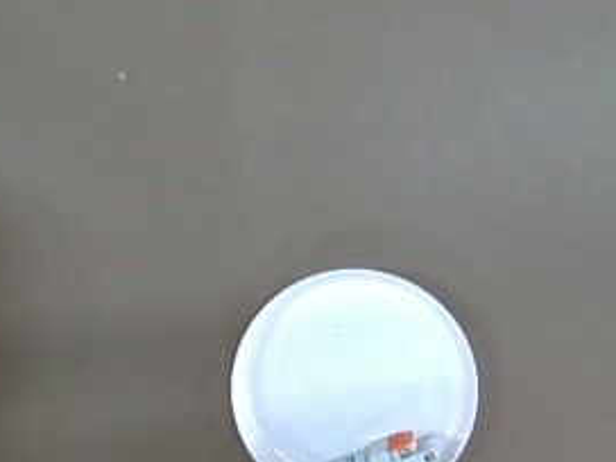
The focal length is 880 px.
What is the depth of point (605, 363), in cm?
66.9
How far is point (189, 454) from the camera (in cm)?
68.1
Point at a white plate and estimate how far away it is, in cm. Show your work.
Pixel: (352, 358)
Edge pixels: (232, 390), (476, 390)
Size in pixels = 476 - 232 = 244 px
Actual size ≈ 18.4 cm
Depth = focal length · actual size / size in pixels = 880 · 18.4 / 244 = 66.4 cm
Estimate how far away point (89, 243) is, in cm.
66.5
